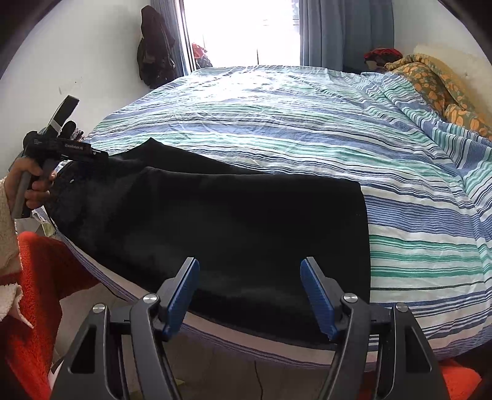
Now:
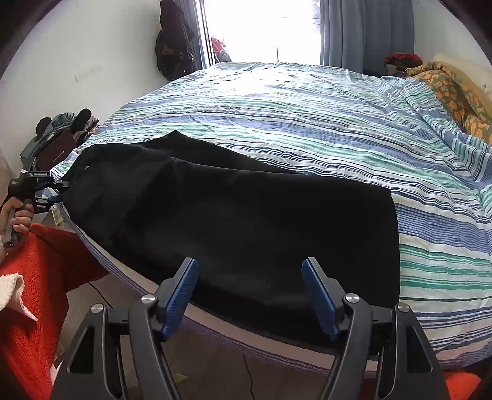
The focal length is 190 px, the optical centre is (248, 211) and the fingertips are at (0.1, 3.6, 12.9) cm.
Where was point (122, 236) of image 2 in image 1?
[108, 243]
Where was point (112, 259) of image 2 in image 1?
[100, 266]
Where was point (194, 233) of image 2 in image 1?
[172, 235]
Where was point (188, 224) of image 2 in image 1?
[166, 227]
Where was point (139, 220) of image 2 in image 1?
[123, 227]
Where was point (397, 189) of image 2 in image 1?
[369, 181]
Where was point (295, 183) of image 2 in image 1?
[265, 184]
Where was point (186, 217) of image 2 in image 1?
[164, 221]
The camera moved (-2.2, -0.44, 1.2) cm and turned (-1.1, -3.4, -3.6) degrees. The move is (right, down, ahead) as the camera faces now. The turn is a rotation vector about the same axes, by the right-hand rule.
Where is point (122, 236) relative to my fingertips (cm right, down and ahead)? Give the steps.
Match in image 1: (108, 243)
Lens distortion: too large to triangulate
Depth by eye ≈ 19.4 cm
Right of the camera ≈ -15.5 cm
Down from the camera ≈ 3.0 cm
Offset = (right, down, depth) - fingertips = (-15.5, 3.0, 19.4) - (0.1, 3.6, 12.9) = (-15.6, -0.6, 6.5) cm
Between the fingers? no
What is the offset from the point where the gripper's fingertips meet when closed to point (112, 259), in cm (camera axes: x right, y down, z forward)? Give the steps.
Match in image 1: (100, 266)
Lens distortion: too large to triangulate
Depth by eye ≈ 19.5 cm
Right of the camera ≈ -17.8 cm
Down from the camera ≈ 6.3 cm
Offset = (right, down, depth) - fingertips = (-17.8, 6.3, 19.5) - (0.1, 3.6, 12.9) = (-17.9, 2.7, 6.6) cm
Between the fingers? no
